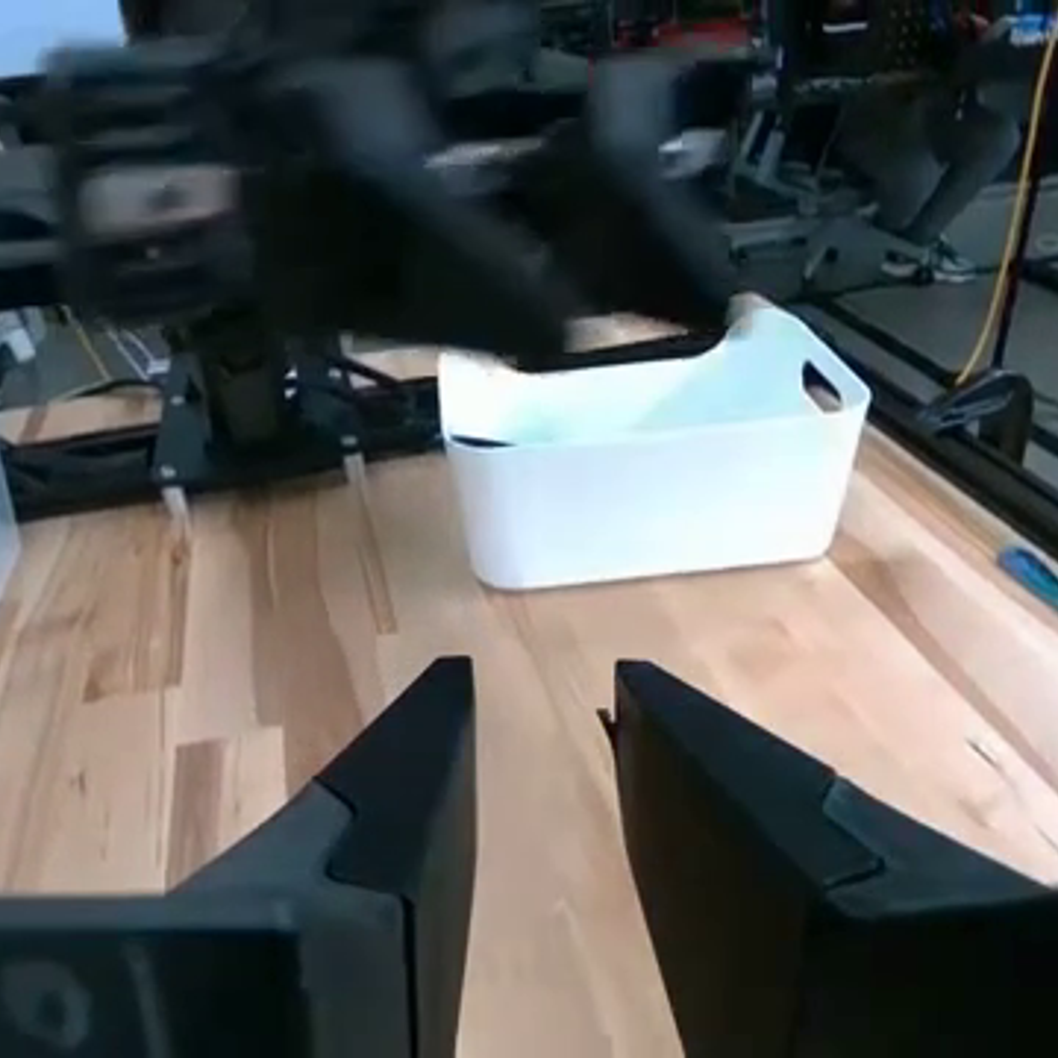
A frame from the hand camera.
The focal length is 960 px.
Grasp planning: width of the white bin @ (639, 468), in centimetres?
18 cm wide.
Give me the depth of the white bin @ (639, 468). Answer in centimetres.
42 cm.
